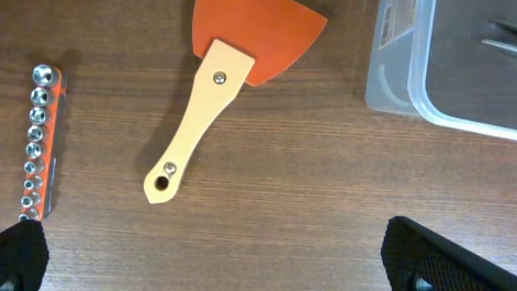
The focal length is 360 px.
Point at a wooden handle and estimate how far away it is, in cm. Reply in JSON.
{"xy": [227, 65], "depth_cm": 26.1}
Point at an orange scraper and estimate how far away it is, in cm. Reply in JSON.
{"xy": [256, 29], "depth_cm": 26.4}
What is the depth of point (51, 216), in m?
0.279
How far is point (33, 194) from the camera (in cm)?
26.7
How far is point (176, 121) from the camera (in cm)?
27.7
